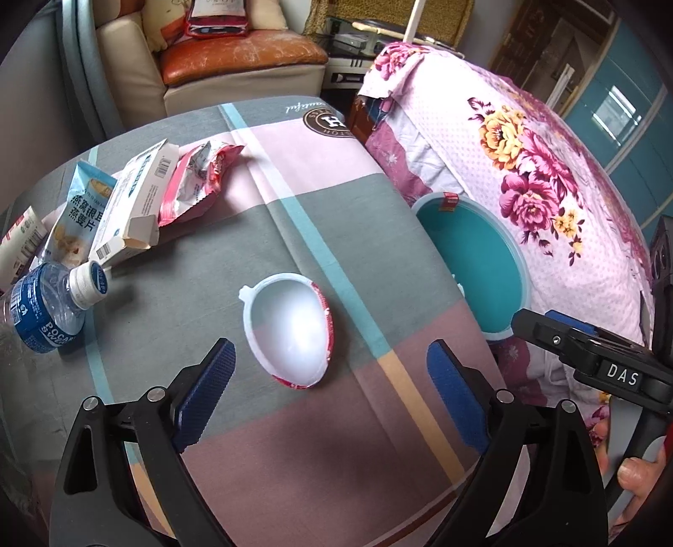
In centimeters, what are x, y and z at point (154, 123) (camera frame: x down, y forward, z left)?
(-20.9, 25.2, 24.2)

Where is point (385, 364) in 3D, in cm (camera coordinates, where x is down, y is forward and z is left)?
(6.5, 17.5, -4.0)

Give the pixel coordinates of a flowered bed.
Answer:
(547, 168)

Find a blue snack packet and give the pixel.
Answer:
(80, 211)

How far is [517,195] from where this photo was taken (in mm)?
371

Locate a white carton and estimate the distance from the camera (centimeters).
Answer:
(135, 202), 15.6 centimeters

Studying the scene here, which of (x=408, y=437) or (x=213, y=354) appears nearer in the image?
(x=213, y=354)

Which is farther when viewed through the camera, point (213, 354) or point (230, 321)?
point (230, 321)

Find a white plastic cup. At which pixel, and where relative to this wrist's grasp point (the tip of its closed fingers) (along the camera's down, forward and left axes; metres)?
[290,328], offset (0.000, 0.031, 0.024)

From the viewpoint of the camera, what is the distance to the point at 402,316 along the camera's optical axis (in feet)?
0.639

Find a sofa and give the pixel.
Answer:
(236, 67)

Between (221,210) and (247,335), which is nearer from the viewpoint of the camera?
(247,335)

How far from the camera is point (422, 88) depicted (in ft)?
1.461

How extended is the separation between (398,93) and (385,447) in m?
0.657

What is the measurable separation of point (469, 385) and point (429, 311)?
13.1 centimetres

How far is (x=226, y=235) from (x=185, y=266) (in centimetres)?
4.2

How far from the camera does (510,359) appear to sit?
19.42 inches

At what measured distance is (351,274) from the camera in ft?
0.664

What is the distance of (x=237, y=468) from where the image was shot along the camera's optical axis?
124 mm

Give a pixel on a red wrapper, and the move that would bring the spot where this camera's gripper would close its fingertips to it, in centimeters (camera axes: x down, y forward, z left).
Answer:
[194,181], offset (-11.5, 6.2, 11.7)

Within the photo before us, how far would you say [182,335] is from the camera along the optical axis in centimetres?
15.7

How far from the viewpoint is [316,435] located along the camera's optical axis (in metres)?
0.145

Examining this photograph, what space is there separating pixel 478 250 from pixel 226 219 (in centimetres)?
41.4
